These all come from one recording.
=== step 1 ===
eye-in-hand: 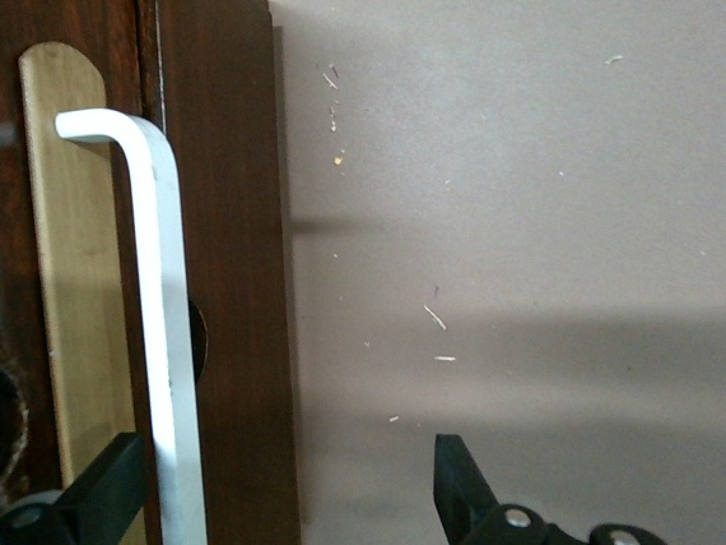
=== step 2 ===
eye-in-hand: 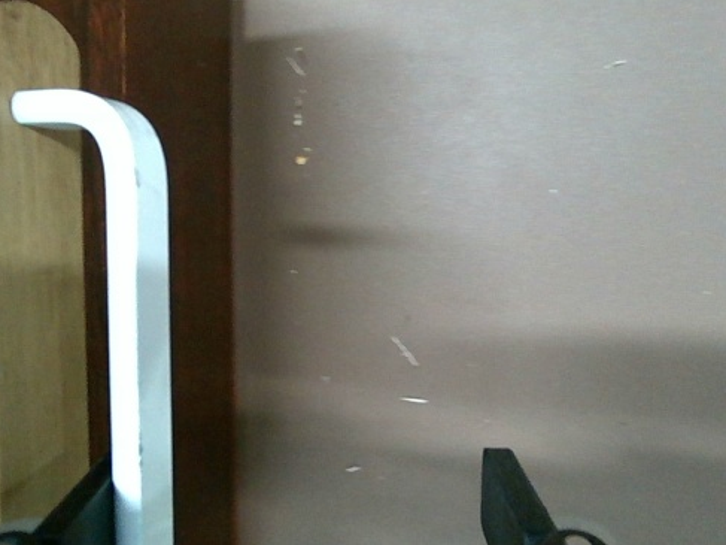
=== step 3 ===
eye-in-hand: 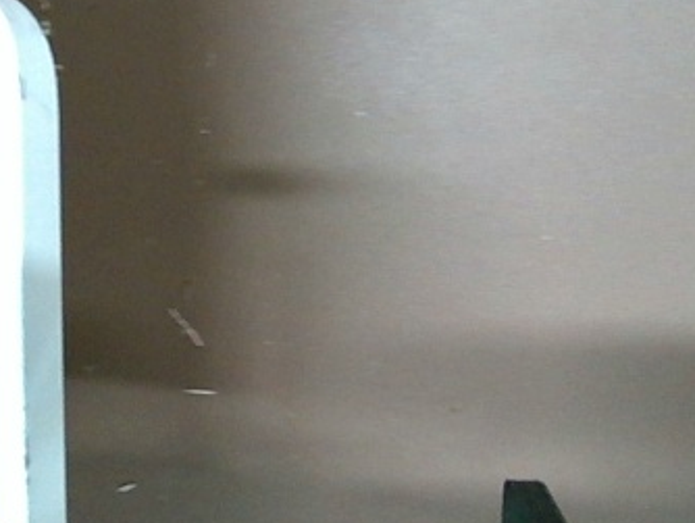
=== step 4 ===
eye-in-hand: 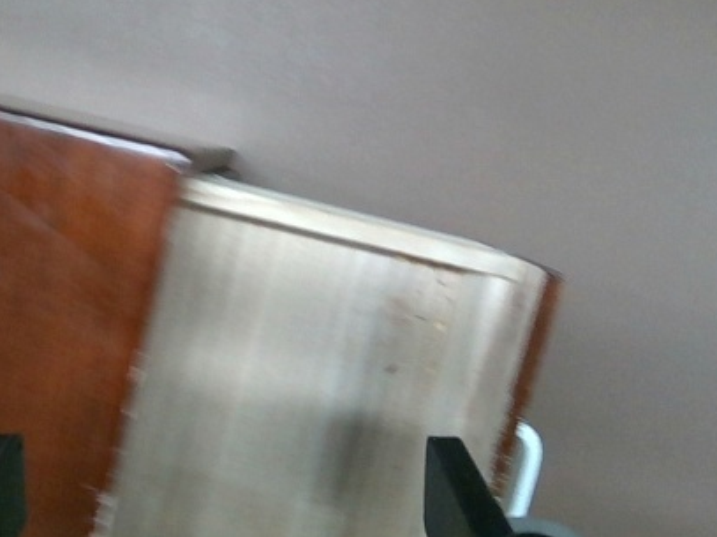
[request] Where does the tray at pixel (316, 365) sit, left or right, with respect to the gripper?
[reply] right
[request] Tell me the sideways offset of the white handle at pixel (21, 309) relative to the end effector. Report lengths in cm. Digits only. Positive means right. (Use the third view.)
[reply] -3.5
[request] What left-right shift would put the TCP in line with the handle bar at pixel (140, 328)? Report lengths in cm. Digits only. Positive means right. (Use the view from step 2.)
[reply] -3.5
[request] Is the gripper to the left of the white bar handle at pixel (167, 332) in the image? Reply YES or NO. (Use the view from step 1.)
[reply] NO
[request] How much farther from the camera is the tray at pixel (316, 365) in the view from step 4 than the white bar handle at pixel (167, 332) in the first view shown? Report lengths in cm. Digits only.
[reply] 22.7
